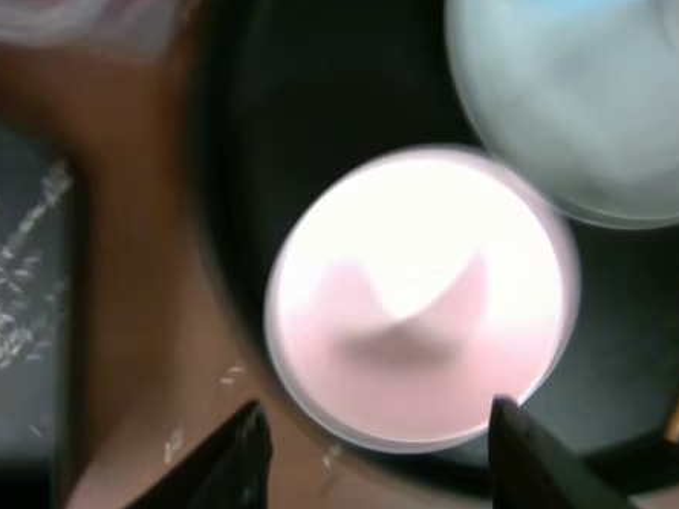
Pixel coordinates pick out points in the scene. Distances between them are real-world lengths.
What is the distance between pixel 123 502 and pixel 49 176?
0.16 metres

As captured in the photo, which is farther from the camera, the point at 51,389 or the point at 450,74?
the point at 51,389

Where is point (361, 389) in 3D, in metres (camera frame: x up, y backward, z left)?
(-0.062, -0.228, -0.011)

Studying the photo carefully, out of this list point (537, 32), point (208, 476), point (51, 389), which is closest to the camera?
point (208, 476)

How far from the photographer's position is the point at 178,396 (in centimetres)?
25.1

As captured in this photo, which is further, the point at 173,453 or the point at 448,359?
the point at 173,453

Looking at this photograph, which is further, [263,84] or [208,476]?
[263,84]

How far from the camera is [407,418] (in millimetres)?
218

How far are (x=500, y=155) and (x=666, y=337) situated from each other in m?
0.14

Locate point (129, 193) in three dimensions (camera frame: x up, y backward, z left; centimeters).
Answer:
(2.7, -23.1, 9.4)

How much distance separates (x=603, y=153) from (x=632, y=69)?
41mm

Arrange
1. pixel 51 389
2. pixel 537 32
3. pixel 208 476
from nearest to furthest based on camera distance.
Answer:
pixel 208 476, pixel 537 32, pixel 51 389

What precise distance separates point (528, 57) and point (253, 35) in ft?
0.41

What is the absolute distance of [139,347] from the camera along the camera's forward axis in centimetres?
24.5

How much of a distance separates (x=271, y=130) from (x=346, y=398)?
0.12m

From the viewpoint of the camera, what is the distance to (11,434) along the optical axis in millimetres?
247

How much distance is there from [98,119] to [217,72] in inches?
2.29

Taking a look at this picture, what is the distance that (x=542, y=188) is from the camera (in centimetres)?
21.8

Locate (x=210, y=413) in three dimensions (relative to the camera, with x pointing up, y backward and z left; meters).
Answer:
(-0.079, -0.253, 0.063)

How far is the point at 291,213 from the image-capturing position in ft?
0.76

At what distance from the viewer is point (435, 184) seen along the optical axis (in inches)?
7.54

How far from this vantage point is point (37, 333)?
23.7cm

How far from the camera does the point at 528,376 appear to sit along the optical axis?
204mm
